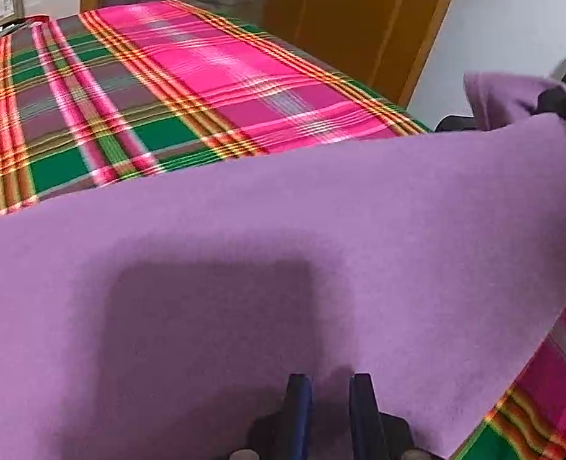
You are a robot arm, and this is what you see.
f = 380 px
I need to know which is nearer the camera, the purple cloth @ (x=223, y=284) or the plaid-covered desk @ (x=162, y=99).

The purple cloth.

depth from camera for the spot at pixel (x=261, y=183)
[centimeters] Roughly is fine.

18cm.

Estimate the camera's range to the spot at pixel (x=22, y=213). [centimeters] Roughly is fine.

16cm.

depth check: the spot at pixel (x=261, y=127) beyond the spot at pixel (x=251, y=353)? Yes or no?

Yes.

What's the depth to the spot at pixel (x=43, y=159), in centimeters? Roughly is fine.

22cm.

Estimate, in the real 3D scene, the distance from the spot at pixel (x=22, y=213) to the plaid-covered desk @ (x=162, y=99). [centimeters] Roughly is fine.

16cm.

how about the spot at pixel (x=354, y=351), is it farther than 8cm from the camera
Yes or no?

Yes.

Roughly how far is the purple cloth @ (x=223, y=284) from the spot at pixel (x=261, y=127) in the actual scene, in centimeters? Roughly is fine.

16cm.

